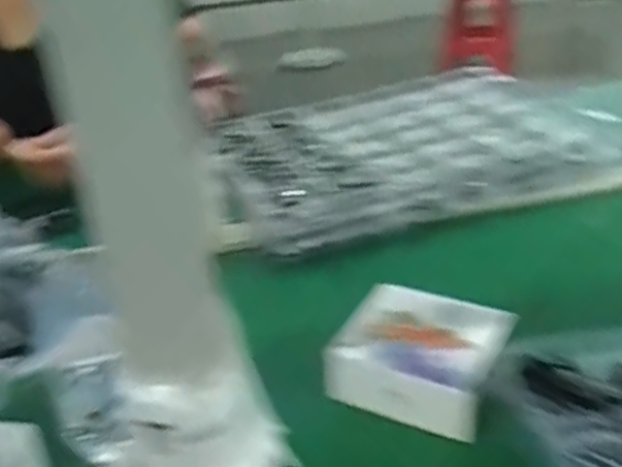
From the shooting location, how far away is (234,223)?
0.74 metres

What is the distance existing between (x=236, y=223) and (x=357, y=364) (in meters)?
0.27

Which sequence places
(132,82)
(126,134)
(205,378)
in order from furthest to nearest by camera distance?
(126,134) > (132,82) > (205,378)

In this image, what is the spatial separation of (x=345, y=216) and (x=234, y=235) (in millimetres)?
116

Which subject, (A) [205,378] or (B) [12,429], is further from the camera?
(B) [12,429]

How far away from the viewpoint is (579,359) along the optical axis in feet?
1.68

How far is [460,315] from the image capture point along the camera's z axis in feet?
1.86

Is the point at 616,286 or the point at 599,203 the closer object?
the point at 616,286

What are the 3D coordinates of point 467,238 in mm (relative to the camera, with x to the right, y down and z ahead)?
(163, 5, 742)

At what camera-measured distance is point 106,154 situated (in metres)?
0.51

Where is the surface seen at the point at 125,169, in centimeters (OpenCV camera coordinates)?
(-14.8, -5.1, 56.3)

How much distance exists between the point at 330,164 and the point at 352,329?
0.28 meters

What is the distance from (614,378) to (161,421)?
34.4 cm

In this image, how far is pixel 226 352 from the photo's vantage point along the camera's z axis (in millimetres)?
293

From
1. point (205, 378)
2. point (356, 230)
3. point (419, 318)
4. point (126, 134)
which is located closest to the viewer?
point (205, 378)

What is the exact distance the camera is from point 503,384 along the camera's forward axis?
490 millimetres

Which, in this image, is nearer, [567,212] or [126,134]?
[126,134]

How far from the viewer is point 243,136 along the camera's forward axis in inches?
33.67

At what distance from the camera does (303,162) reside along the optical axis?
2.603 feet

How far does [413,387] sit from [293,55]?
8.309 ft

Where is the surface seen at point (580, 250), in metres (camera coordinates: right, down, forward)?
(0.276, 0.017, 0.733)

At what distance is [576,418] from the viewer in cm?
46.9

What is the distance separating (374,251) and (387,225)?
1.37 inches
